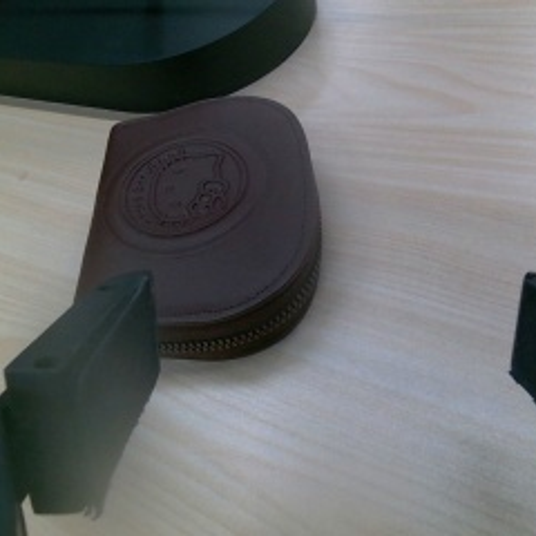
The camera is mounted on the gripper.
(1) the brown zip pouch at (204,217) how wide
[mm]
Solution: 84 mm wide.
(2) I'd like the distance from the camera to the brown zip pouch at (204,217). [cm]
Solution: Maybe 16.9 cm.
